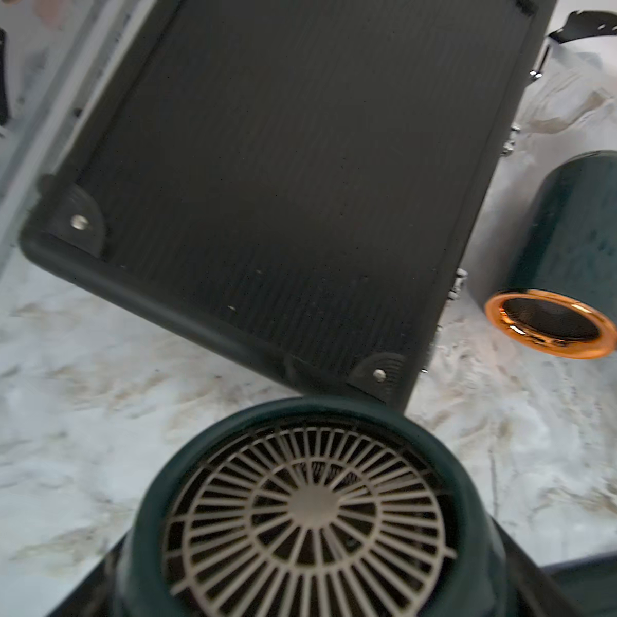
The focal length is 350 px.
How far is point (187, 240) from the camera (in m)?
0.167
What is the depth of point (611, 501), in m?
0.268
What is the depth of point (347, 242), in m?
0.181
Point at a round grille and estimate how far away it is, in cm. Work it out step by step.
Location: (308, 523)
Endpoints: (167, 519), (448, 519)
Apparent size = 448 − 167 = 281 px
True size ≈ 5.6 cm
Distance from the camera = focal length × true size ÷ apparent size = 350 × 5.6 ÷ 281 = 7.0 cm
